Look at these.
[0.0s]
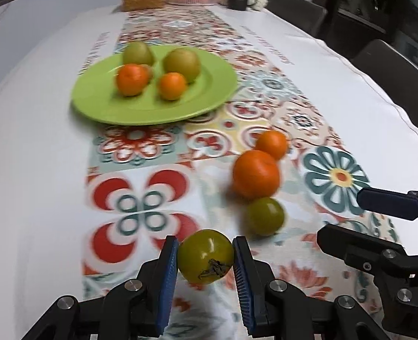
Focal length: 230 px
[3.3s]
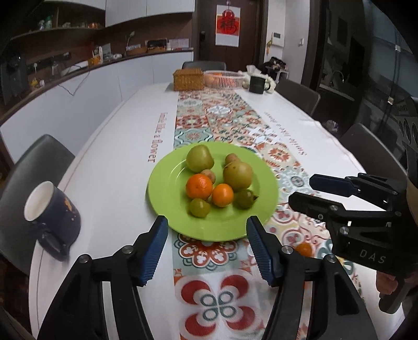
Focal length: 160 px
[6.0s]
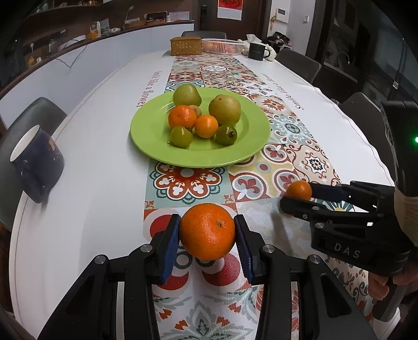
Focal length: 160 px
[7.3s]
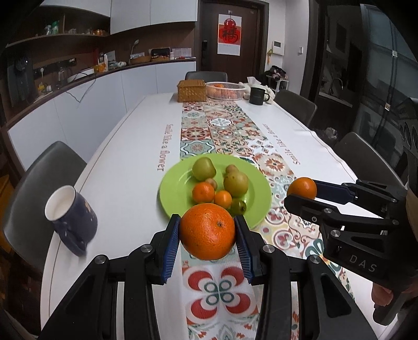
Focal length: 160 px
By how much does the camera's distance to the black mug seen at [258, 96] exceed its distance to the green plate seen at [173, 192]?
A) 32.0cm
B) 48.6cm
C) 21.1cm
B
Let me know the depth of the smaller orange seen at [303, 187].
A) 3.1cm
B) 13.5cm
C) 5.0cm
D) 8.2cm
B
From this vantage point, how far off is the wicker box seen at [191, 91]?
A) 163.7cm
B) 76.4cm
B
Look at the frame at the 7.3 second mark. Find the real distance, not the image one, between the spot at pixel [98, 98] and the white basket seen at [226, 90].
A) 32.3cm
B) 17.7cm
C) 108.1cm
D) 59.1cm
C
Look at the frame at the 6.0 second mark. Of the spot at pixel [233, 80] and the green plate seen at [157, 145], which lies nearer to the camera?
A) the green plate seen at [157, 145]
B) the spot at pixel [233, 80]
A
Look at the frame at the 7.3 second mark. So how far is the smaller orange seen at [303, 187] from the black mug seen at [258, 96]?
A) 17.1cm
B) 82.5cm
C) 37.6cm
B
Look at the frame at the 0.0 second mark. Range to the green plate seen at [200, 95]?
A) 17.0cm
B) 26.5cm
B
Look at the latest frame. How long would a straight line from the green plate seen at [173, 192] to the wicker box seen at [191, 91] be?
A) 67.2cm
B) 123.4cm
A
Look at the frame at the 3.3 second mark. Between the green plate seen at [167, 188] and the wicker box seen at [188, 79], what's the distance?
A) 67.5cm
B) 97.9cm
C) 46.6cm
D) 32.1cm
A
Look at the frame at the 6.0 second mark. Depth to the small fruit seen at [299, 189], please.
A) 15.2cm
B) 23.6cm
A
